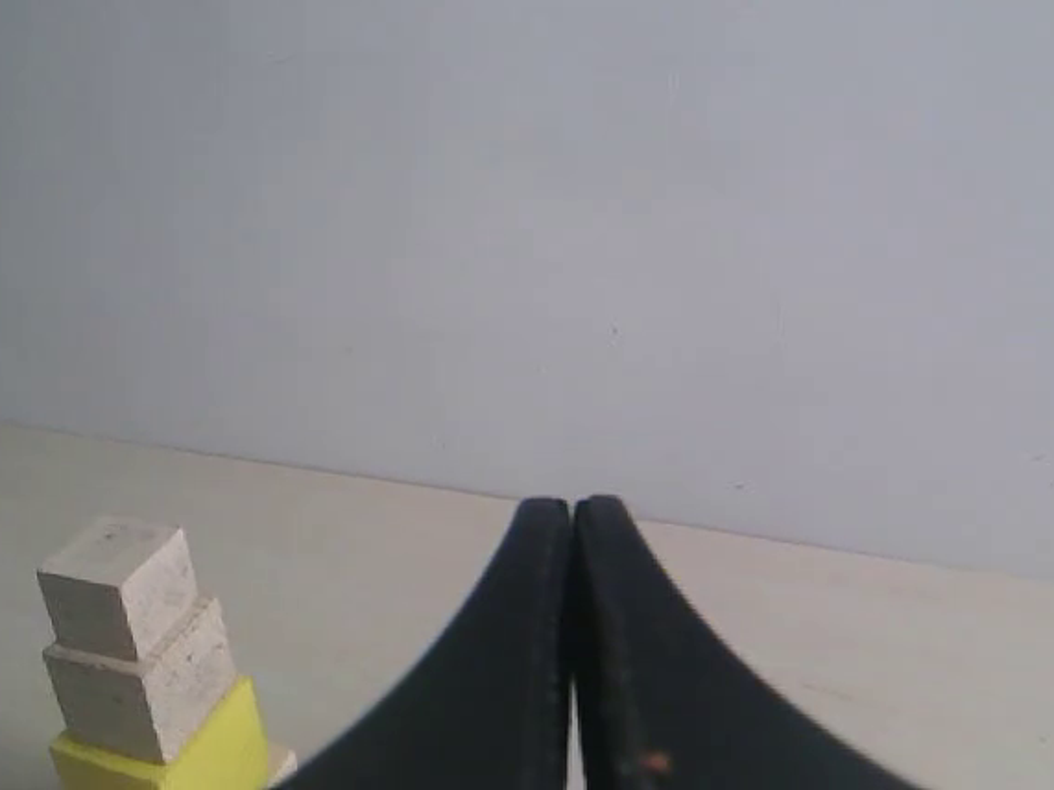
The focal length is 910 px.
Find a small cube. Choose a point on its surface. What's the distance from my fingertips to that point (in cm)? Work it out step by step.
Where the fingertips would meet: pixel (572, 566), depth ~ 12.0 cm
Small cube: pixel (117, 586), depth ~ 35.4 cm
Ahead = object depth - fingertip depth = 35.4 - 12.0 = 23.4 cm
Right of the fingertips ~ -17.2 cm
Down from the fingertips ~ 7.2 cm
Distance = sqrt(ahead**2 + right**2 + down**2) = sqrt(23.4**2 + (-17.2)**2 + 7.2**2) = 29.9 cm
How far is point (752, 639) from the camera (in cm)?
60.6
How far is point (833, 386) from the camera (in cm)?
63.7
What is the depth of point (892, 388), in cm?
62.4
